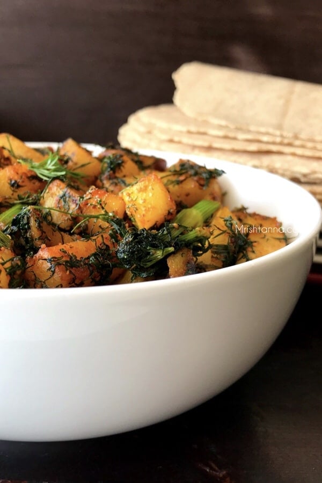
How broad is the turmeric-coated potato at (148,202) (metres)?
0.020 m
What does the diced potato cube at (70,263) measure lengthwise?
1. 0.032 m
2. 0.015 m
1. 0.032 m
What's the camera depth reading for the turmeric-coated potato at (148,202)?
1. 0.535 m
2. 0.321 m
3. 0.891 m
2. 0.321 m
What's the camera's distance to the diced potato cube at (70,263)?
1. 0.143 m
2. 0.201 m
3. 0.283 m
3. 0.283 m
